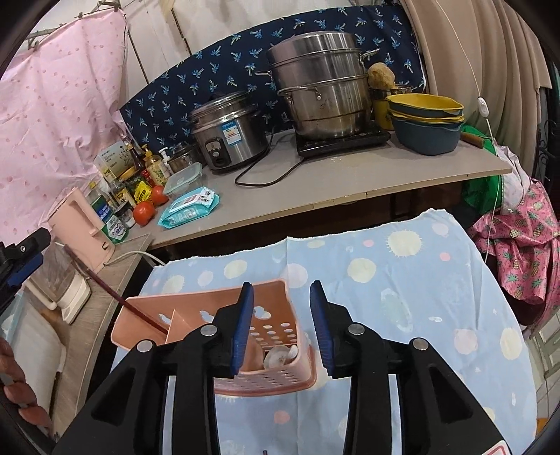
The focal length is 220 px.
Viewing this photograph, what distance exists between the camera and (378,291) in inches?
10.89

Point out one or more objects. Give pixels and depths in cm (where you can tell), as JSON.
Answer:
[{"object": "pink perforated utensil holder", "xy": [210, 315]}, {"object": "light blue patterned cloth", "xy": [403, 280], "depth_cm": 27.5}, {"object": "white spoon", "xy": [280, 355], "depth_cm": 23.6}]

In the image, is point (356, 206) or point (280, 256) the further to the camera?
point (356, 206)

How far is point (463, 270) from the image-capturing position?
0.800 ft

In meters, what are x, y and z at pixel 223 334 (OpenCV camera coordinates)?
(-0.023, 0.039, 0.078)

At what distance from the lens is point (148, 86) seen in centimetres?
70.5

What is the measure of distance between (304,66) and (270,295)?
547 mm

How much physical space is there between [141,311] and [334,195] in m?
0.400

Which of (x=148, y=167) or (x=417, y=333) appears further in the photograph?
(x=148, y=167)

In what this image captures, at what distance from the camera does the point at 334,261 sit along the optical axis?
1.115 feet

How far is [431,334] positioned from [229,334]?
0.843 feet

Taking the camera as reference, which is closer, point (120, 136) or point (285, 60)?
point (285, 60)

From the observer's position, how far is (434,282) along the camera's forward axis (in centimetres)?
25.2

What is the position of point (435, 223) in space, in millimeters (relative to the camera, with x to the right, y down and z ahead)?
(288, -23, 333)

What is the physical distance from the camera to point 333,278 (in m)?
0.318

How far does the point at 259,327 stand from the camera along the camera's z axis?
212 mm

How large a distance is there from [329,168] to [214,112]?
0.410 metres

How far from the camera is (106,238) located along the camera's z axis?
524 mm
